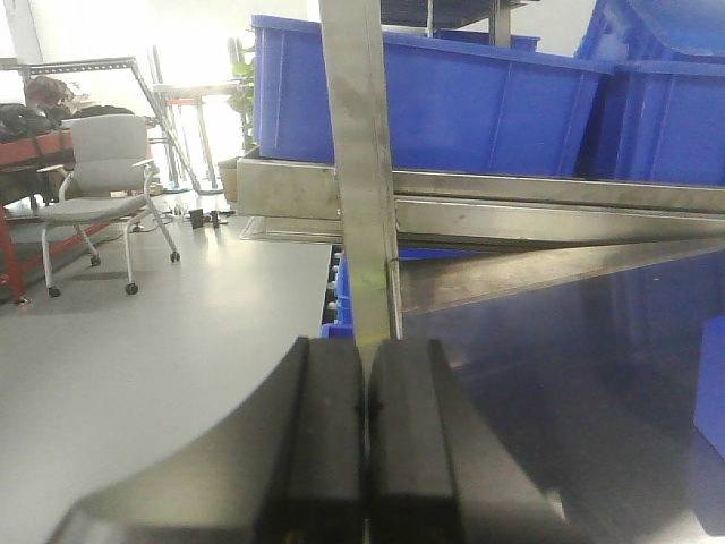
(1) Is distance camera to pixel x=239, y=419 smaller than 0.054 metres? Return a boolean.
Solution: false
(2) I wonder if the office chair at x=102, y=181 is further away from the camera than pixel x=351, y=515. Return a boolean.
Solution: true
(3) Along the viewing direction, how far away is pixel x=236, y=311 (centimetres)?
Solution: Roughly 224.5 centimetres from the viewpoint.
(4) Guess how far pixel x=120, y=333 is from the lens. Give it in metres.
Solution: Its depth is about 2.147 metres.
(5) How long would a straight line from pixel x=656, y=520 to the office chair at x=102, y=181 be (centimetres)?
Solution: ~277.4 centimetres
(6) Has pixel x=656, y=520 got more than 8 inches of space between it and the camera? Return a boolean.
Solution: true
